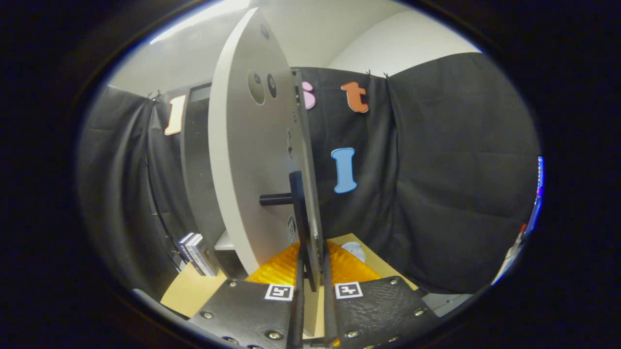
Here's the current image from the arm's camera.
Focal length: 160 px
camera range to pixel [412, 216] (cm): 86
d(pixel [366, 290], pixel [418, 117]) (cm): 100
pixel [418, 117] z-depth (cm): 71
